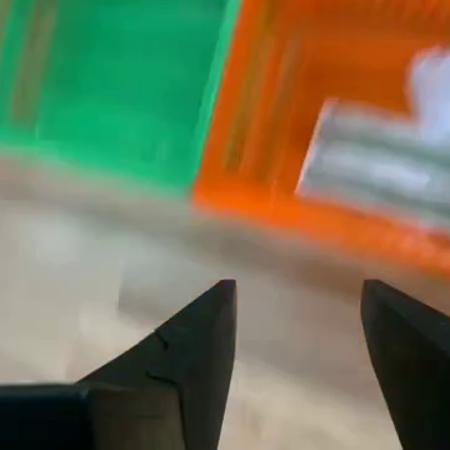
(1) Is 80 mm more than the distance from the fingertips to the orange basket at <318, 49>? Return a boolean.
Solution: false
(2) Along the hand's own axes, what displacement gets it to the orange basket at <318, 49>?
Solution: right: 14 mm; up: 66 mm; forward: 111 mm
